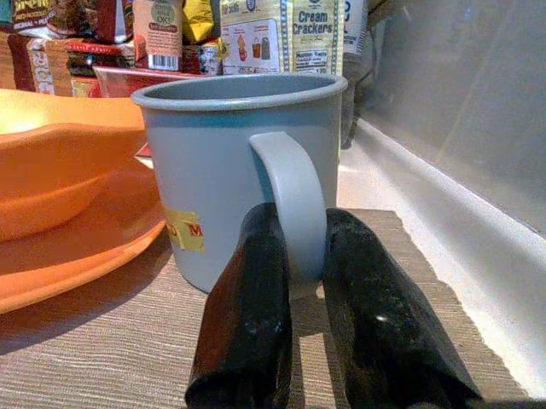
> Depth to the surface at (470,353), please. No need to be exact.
~12 cm.
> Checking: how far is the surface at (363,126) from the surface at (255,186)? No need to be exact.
~37 cm.
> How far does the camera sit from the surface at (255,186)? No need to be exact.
~11 cm.
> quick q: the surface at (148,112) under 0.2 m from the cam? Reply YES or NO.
YES.
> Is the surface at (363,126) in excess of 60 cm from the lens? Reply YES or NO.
NO.
